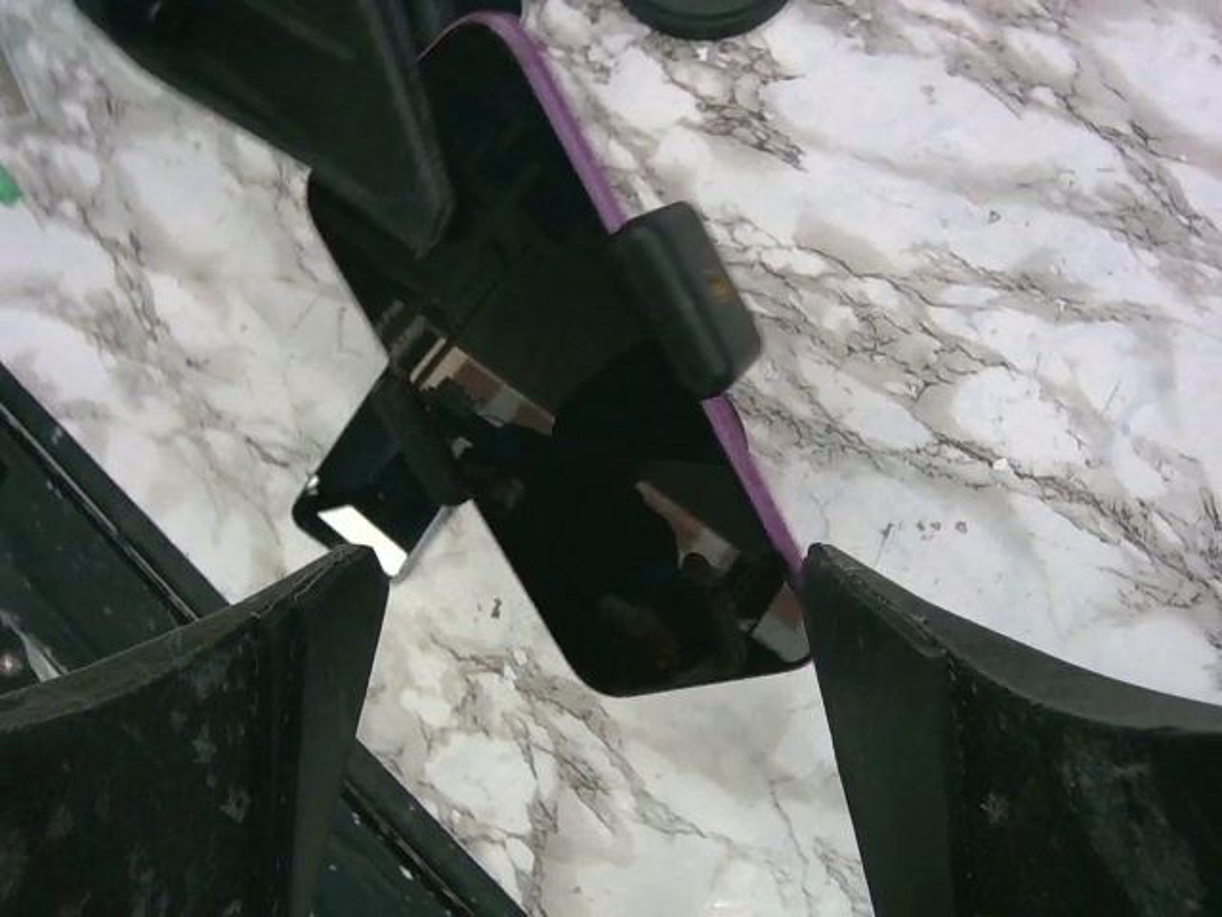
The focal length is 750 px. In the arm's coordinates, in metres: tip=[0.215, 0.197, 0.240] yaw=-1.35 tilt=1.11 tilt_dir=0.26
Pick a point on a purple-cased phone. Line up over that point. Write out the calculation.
Purple-cased phone: at (718, 411)
Going straight down, the gripper lands at: (599, 572)
Offset right in the picture ≈ 0.027 m
Offset up in the picture ≈ 0.028 m
Picture right, in the arm's axes = (cos(yaw), sin(yaw)) = (cos(-1.35), sin(-1.35)) = (0.219, -0.976)
Picture up, in the arm's axes = (-sin(yaw), cos(yaw)) = (0.976, 0.219)
Move = offset right × picture right + offset up × picture up = 0.027 × (0.219, -0.976) + 0.028 × (0.976, 0.219) = (0.033, -0.020) m
Target = tip + move = (0.215, 0.197) + (0.033, -0.020) = (0.248, 0.177) m
Distance to move = √(0.033² + (-0.020)²) = 0.039 m
Already lined up (within 0.02 m)? 0.039 ≥ 0.02, so no
